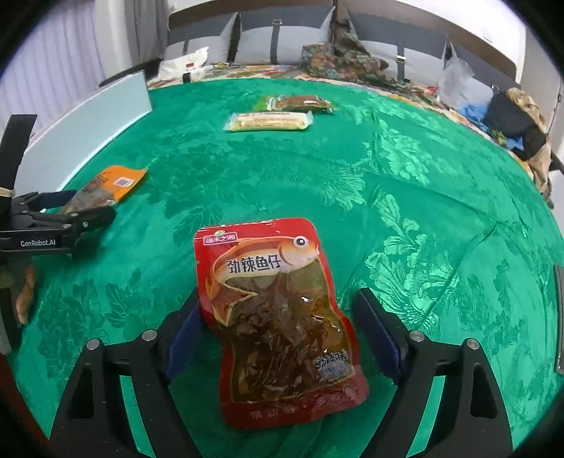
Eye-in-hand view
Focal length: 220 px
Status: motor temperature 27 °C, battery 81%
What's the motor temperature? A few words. 27 °C
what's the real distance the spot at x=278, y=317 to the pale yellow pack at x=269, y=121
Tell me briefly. 22.5cm
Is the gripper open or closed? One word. Open
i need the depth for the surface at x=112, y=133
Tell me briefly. Roughly 27.8cm from the viewpoint.
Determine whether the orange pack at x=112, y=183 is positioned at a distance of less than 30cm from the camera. yes
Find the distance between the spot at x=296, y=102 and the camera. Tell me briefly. Looks like 26.8cm.
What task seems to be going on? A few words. Picking up snack packs
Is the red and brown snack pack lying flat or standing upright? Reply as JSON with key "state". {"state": "lying flat"}
